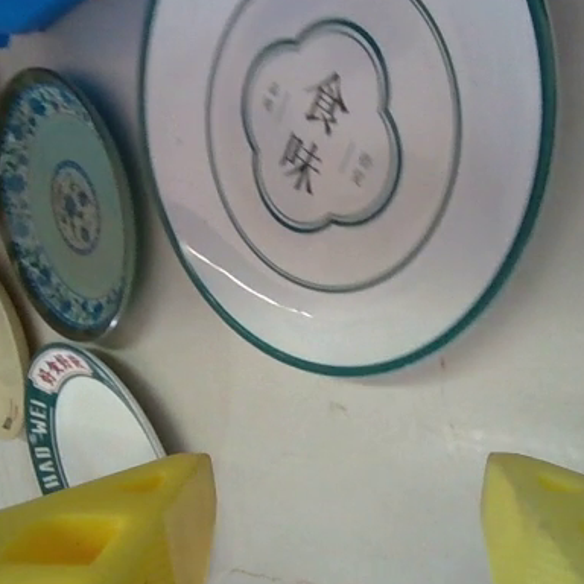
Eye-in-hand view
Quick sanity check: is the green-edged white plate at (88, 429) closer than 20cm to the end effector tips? no
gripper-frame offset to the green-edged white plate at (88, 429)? left by 16.7cm, down by 19.4cm and forward by 22.8cm
